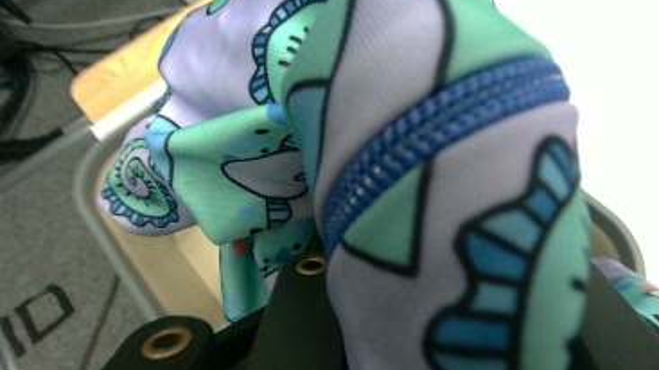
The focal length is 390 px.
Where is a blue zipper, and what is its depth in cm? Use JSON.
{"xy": [519, 85], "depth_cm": 5.5}
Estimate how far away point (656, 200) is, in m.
0.282
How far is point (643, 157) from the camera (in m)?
0.298
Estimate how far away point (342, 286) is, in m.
0.066
